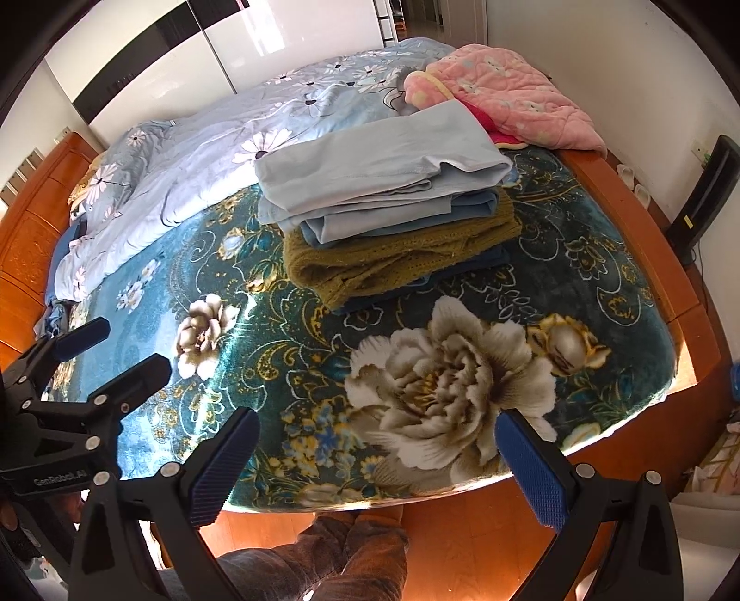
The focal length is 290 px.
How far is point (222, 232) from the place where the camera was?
537mm

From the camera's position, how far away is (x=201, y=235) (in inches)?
21.96

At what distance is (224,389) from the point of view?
37.9 cm

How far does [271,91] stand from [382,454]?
1.364m

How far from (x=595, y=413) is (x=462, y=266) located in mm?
259

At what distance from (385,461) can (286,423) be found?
0.137 m

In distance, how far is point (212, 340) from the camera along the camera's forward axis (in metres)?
0.422

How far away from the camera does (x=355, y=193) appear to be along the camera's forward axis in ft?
0.741

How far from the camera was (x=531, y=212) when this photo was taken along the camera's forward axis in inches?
15.18

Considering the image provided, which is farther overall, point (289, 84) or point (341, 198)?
point (289, 84)

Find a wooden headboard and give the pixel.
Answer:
(28, 241)

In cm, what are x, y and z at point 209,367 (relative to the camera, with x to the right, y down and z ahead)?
(-26.3, 7.5, 40.1)

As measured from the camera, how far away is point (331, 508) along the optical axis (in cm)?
29.3

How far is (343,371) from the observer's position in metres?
0.350

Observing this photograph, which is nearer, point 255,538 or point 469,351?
point 469,351

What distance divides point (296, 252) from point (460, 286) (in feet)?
0.693

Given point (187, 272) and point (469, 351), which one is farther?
point (187, 272)

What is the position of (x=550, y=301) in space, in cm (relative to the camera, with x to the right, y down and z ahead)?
(23.3, -2.6, 32.2)
